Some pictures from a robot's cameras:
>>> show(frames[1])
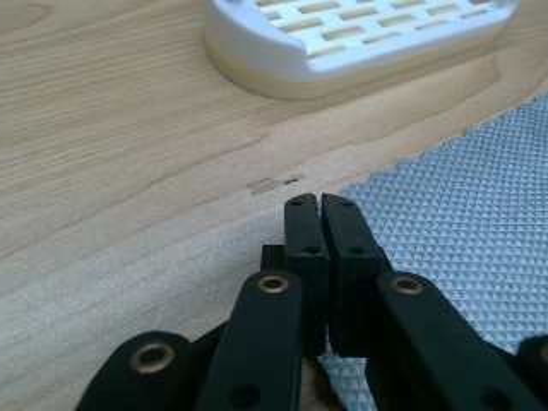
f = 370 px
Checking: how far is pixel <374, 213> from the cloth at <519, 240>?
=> approx. 5 centimeters
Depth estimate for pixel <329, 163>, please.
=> approx. 13 centimeters
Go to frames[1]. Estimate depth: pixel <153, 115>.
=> approx. 13 centimeters
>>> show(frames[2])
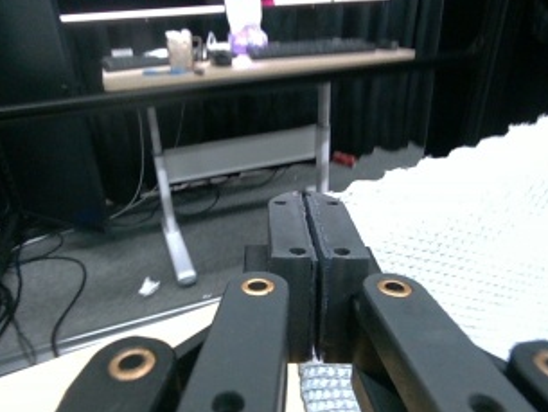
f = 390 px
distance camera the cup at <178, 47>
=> approx. 108 centimeters
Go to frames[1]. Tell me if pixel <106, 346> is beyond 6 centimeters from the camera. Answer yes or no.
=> yes
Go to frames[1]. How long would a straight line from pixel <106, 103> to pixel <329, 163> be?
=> approx. 8 centimeters
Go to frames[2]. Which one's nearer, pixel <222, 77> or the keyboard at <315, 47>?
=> pixel <222, 77>
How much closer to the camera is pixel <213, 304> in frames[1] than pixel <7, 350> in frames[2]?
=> 108 centimeters
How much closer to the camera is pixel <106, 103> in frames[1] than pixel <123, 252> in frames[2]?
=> 149 centimeters
